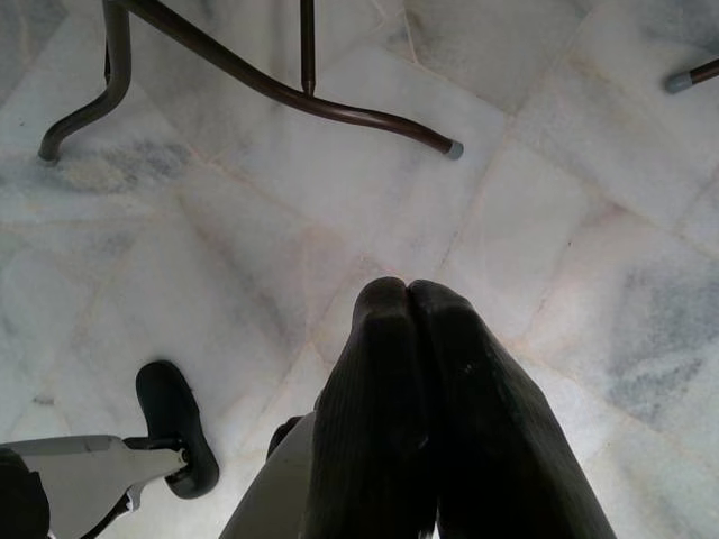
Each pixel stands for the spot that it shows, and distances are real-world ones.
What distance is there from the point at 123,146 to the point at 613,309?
2.500 feet

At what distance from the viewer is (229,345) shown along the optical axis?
645mm

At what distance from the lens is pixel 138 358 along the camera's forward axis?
65.1 centimetres

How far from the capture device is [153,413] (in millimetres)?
606

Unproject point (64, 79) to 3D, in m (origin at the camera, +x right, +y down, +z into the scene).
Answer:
(-0.474, -0.301, 0.722)

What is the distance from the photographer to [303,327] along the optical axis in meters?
0.642

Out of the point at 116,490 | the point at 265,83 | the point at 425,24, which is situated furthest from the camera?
the point at 425,24

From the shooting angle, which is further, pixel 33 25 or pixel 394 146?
pixel 33 25

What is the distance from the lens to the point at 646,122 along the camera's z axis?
65.3 cm

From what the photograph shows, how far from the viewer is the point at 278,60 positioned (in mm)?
701

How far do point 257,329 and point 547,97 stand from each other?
0.545 m

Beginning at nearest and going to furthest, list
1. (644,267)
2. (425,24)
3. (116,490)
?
(116,490) → (644,267) → (425,24)

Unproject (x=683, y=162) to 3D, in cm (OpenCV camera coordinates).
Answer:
(46.2, -14.9, 64.2)

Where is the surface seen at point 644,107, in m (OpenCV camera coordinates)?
(0.415, -0.233, 0.656)

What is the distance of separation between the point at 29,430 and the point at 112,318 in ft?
0.643

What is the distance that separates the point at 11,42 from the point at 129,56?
437 millimetres

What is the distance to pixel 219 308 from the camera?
0.653 metres

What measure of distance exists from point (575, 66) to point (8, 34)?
2.971 ft

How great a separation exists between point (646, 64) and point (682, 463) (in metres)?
0.562

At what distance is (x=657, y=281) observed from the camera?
2.044ft

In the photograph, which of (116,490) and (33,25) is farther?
(33,25)

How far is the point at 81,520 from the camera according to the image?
0.365 m

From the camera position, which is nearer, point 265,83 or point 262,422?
point 265,83
